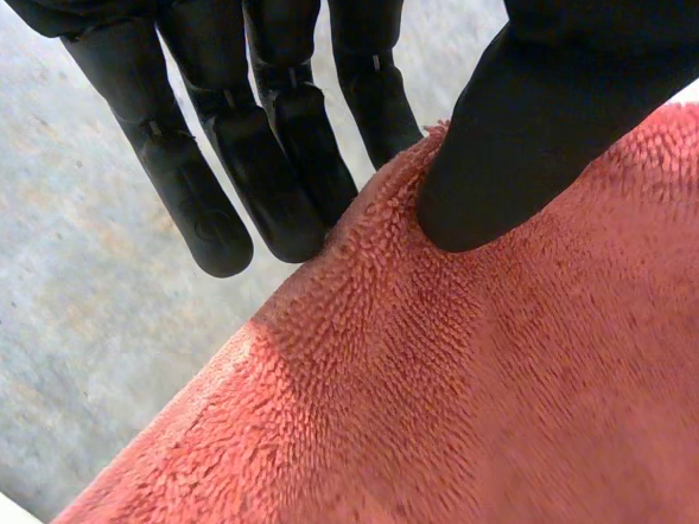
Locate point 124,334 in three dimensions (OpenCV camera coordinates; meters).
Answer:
(-0.251, 0.081, 0.514)

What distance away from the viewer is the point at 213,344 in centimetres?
53.1

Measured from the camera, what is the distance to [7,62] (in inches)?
20.30

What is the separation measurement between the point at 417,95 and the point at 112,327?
0.467 meters

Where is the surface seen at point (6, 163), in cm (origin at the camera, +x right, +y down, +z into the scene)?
(-37.9, -11.0, 50.6)

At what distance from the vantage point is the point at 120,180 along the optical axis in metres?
0.528

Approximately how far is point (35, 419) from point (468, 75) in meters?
0.663

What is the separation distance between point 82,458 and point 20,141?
0.356 metres

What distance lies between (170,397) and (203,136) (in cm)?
30.3

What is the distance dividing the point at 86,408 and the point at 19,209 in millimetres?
231

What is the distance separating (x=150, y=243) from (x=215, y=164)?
0.390ft

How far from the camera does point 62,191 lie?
515 millimetres

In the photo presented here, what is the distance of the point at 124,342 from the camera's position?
514mm

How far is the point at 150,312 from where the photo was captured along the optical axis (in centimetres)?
52.2

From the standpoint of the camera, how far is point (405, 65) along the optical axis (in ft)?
1.997

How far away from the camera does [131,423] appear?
1.667ft

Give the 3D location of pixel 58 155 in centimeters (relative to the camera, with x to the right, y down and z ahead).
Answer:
(-32.7, -12.0, 51.7)

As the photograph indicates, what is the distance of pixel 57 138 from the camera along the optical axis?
0.519m
